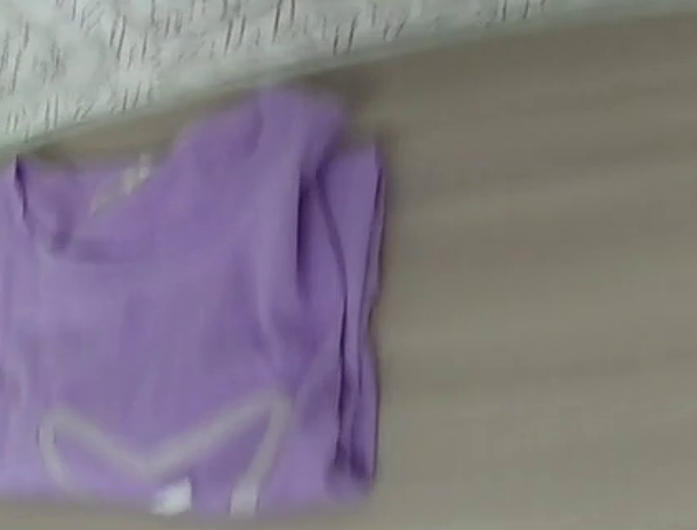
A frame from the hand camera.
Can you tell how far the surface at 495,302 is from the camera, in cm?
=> 31.0 cm.
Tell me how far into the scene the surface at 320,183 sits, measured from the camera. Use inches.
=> 12.8 in.
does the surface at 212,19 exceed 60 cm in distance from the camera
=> No.
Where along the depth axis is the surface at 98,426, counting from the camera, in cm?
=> 30.7 cm.
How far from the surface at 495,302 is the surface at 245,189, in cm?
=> 12.7 cm.
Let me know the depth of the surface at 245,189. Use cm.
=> 32.7 cm.
